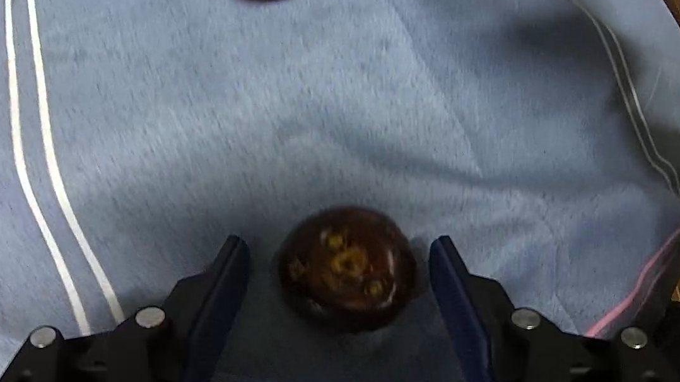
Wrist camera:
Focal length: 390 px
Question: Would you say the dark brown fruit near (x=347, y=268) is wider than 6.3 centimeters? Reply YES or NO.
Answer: NO.

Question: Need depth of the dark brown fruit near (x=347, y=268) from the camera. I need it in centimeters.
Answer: 11.0

